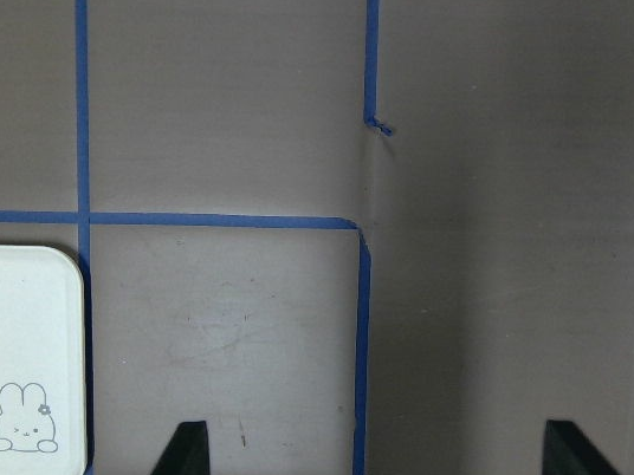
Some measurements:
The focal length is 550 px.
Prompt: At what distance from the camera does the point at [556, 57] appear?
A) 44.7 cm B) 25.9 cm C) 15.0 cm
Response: A

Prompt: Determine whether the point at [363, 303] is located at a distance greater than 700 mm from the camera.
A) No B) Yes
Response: A

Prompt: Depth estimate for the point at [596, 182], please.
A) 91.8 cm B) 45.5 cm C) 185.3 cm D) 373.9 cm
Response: B

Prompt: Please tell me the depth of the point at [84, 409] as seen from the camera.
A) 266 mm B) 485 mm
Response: B

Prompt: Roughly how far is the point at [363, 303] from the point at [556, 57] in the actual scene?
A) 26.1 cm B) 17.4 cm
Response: A

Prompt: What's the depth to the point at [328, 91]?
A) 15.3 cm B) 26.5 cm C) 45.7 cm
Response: C

